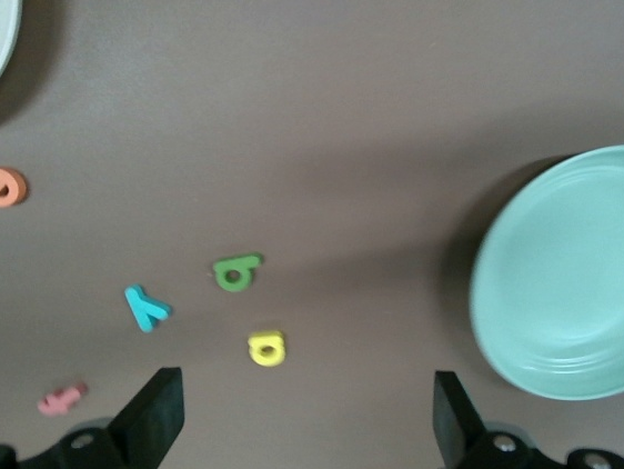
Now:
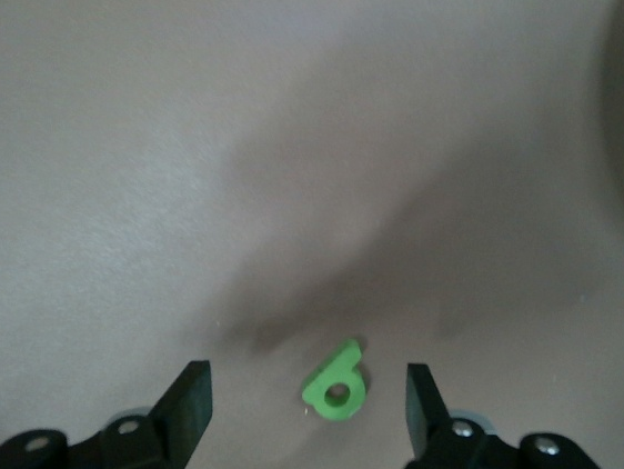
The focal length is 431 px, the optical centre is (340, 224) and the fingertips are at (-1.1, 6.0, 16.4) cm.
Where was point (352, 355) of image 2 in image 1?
[252, 261]
